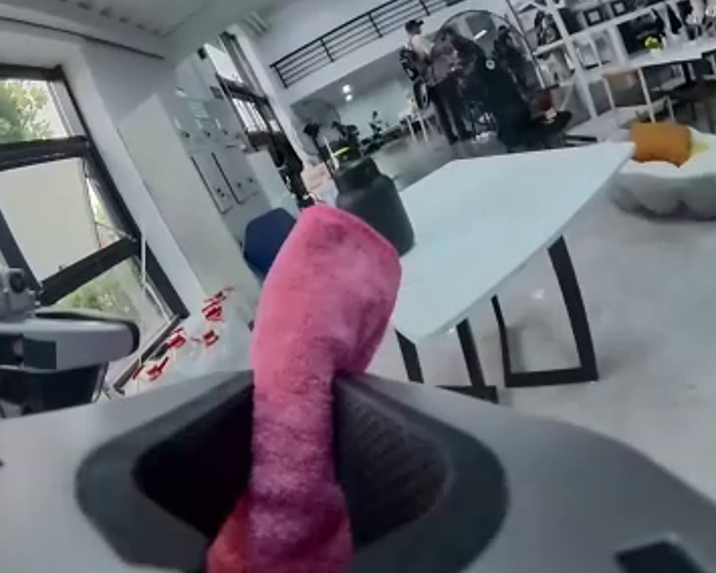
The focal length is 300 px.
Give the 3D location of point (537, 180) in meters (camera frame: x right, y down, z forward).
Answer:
(0.438, -0.231, 0.671)

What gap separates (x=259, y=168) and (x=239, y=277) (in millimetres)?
1203

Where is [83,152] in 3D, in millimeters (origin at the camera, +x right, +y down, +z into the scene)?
(-1899, -867, 1439)

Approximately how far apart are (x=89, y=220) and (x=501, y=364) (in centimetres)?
260.0

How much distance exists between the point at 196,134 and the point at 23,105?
129.3cm

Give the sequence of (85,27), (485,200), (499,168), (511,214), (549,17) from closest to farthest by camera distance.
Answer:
(511,214) → (485,200) → (499,168) → (85,27) → (549,17)

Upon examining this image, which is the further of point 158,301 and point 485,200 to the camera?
point 158,301

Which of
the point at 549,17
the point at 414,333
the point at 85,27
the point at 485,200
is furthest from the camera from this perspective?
the point at 549,17

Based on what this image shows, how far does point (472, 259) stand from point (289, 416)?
1.598ft

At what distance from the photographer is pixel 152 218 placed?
1.769 metres

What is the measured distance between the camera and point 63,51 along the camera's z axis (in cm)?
107.3

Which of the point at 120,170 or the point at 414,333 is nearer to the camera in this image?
the point at 414,333

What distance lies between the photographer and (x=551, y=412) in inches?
38.33

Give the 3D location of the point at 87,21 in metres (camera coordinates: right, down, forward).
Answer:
(-1.891, -1.849, 1.094)

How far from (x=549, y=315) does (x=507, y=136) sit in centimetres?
164.1

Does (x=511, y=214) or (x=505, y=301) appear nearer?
(x=511, y=214)

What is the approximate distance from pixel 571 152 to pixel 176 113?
6.808ft

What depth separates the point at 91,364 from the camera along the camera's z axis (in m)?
0.163

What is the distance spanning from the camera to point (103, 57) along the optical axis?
136.2 centimetres

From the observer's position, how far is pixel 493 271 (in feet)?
1.543

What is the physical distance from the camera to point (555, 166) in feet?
2.235

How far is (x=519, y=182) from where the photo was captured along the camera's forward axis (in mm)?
709

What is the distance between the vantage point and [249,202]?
219.7 centimetres
